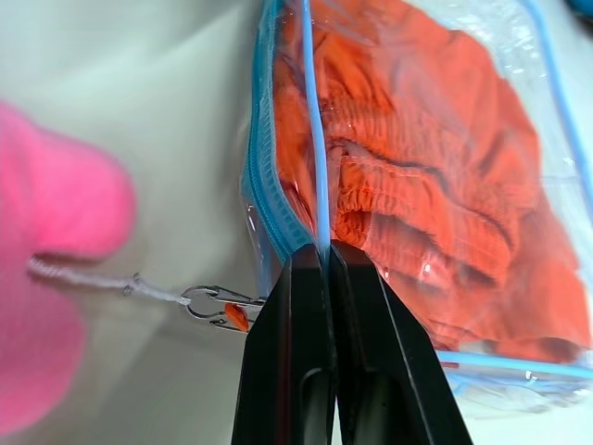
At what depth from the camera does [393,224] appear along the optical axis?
0.403ft

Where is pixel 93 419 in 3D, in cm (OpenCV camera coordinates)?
(-5.3, 5.3, 9.6)

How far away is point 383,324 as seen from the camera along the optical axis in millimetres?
64

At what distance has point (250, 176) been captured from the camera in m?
0.12

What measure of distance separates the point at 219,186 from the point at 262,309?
0.08 m

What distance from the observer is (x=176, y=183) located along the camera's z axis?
0.449 ft

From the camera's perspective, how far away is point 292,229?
9.9cm

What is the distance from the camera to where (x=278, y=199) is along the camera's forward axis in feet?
0.34

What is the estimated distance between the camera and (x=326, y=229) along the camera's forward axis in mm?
96

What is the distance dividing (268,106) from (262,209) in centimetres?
4.0

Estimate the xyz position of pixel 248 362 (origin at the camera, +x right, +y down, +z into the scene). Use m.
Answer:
(-0.007, 0.023, 0.061)

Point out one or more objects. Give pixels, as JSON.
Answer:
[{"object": "small chain", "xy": [148, 288]}]

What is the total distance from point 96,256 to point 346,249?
0.08 m

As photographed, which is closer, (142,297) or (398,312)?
(398,312)

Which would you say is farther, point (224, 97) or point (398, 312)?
point (224, 97)

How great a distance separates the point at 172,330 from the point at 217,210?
46 mm

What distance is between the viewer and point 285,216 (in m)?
0.10

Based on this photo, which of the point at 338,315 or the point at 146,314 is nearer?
the point at 338,315
